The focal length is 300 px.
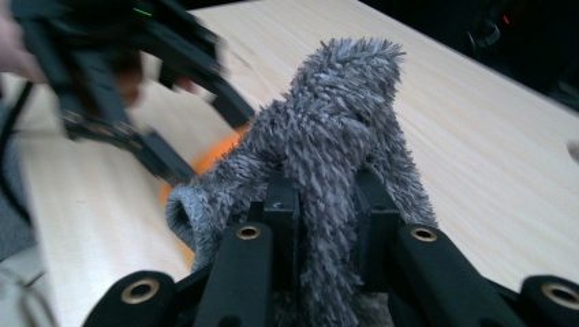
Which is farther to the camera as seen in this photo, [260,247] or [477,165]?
[477,165]

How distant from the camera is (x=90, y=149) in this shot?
0.280 m

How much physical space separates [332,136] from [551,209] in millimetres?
319

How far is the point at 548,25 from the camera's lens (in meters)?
1.333

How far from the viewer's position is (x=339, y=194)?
0.082 m

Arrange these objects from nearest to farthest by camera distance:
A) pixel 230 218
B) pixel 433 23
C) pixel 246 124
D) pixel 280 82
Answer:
pixel 230 218, pixel 246 124, pixel 280 82, pixel 433 23

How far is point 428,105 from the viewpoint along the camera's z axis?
382mm

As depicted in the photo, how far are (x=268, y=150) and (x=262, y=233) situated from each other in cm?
3.2

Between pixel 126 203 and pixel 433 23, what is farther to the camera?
pixel 433 23

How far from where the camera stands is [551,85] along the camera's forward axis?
1379 millimetres

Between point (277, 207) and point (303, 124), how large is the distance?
26 mm

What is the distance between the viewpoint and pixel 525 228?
0.876ft

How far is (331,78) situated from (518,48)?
1.867 metres

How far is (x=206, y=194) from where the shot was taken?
0.093 meters

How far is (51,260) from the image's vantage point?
0.208 metres

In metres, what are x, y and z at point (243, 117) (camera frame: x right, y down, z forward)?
(-0.028, -0.029, 0.187)

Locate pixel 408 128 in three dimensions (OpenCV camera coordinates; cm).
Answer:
(14.0, -4.1, 34.7)
